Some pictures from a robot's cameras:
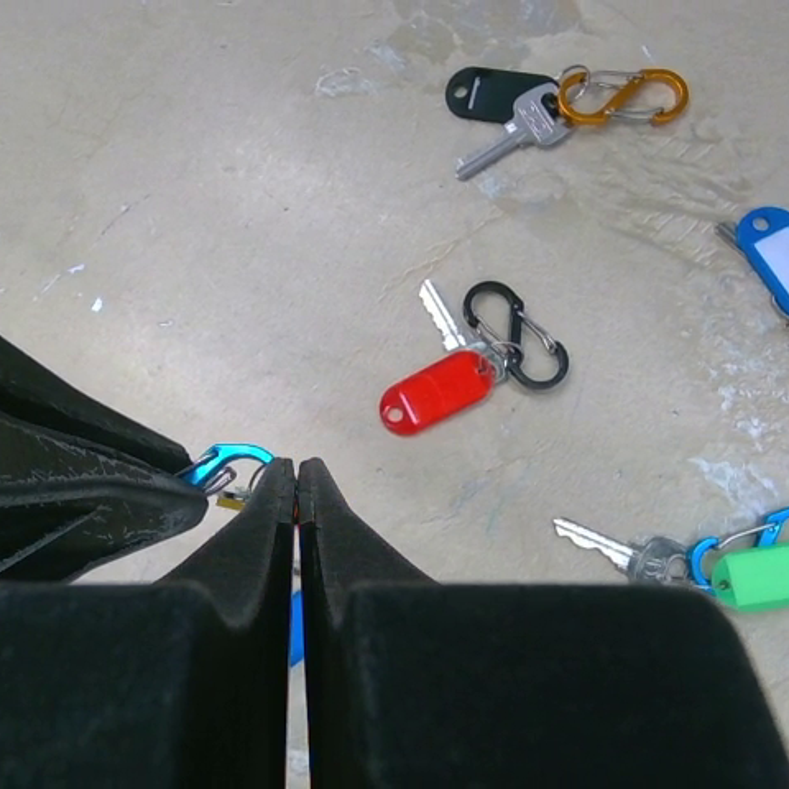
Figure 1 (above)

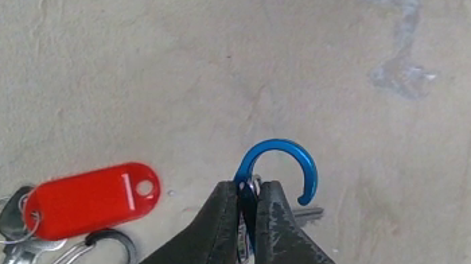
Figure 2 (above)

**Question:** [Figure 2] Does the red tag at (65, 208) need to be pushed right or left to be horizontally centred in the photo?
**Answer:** right

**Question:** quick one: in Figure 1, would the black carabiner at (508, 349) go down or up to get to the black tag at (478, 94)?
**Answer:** up

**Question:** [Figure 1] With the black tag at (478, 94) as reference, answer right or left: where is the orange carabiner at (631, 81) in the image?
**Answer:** right

